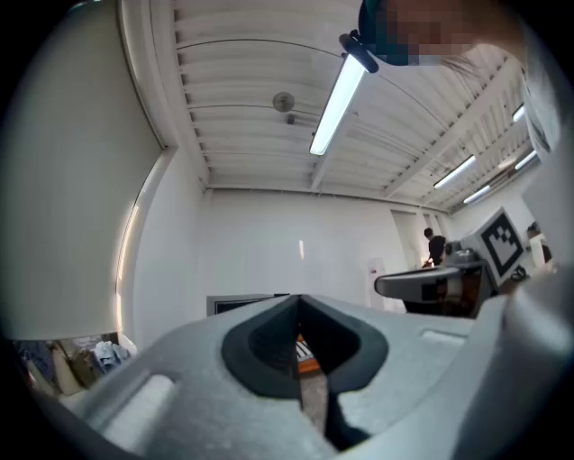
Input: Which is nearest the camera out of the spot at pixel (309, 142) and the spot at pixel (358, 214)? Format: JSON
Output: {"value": "spot at pixel (309, 142)"}
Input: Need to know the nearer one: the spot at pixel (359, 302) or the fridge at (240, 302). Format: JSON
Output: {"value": "fridge at (240, 302)"}
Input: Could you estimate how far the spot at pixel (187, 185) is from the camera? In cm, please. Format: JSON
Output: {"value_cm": 163}
